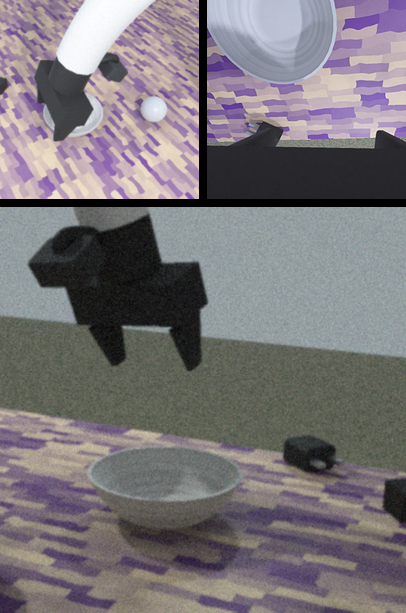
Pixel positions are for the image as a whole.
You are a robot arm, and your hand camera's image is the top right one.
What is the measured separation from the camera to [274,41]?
0.633 ft

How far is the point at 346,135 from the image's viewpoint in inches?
10.29

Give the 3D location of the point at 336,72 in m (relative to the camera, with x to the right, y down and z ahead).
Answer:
(0.040, -0.035, 0.201)

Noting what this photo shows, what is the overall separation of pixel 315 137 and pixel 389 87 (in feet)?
0.50

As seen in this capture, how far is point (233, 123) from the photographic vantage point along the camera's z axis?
11.85 inches

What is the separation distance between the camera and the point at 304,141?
4.448 ft

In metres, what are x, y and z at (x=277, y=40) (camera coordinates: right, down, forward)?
(-0.033, -0.069, 0.191)

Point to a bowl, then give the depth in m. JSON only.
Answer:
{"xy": [271, 23], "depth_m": 0.182}

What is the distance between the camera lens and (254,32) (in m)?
0.19

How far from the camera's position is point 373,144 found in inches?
47.87

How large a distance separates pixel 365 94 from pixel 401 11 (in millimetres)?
106

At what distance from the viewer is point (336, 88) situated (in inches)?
8.45

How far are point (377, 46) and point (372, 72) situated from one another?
33 mm

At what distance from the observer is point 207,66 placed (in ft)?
0.79
